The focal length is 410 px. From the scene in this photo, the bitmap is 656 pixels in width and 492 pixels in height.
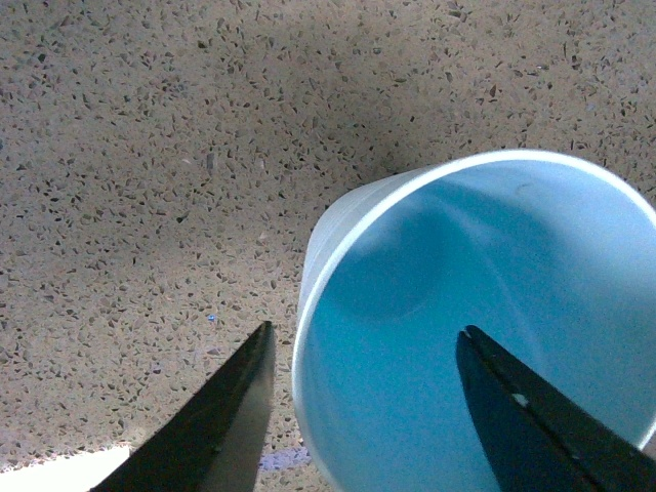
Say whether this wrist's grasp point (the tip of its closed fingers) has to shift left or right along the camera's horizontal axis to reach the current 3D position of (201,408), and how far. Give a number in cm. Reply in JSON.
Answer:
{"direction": "left", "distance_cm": 3.1}

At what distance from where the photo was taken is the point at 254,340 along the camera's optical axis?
0.09 metres

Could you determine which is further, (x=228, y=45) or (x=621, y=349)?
(x=228, y=45)

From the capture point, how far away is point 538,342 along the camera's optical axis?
4.62 inches

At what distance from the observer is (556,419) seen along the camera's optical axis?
0.07 metres

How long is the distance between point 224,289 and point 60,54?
0.326 ft

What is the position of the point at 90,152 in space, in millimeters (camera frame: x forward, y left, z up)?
(144, 84, 35)

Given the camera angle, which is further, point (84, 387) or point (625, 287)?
point (84, 387)

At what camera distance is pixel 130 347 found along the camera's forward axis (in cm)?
15.3

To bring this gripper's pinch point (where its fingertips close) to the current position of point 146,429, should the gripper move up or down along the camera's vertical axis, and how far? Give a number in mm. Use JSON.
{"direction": "down", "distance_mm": 48}

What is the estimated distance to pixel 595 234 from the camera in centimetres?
9.5

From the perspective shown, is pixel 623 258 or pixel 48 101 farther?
pixel 48 101

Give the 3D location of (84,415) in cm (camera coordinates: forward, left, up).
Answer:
(15.4, 9.2, -6.2)

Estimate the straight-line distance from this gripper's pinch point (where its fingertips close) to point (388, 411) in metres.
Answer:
0.03

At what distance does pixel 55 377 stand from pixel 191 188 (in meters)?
0.09

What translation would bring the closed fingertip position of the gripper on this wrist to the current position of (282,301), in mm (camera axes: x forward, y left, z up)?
(55, 26, 2)

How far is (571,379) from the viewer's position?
0.346 ft

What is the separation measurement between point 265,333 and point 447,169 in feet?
0.17

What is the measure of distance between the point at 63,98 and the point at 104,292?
0.07m

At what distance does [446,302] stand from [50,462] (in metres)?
0.16

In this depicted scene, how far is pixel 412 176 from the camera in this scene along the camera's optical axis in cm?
8.0

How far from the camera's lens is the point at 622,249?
9.1 centimetres

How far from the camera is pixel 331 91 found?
0.492 feet

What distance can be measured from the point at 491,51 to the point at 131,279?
159 mm

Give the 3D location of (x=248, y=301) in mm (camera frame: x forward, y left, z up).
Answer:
(155, 30, -19)
